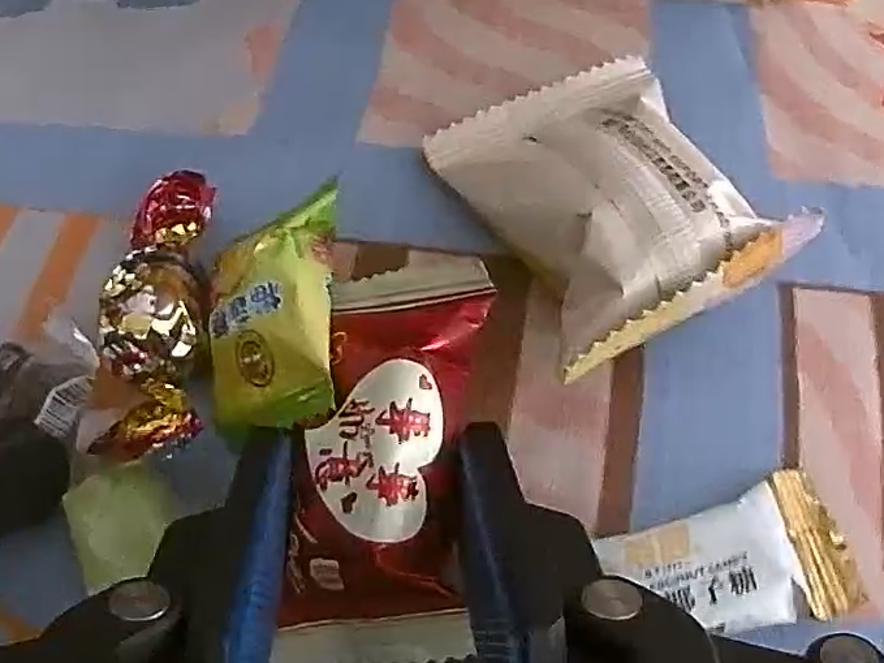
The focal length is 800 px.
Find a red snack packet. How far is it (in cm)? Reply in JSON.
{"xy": [376, 495], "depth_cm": 10.5}
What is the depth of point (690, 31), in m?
0.17
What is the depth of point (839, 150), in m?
0.15
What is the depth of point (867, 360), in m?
0.12
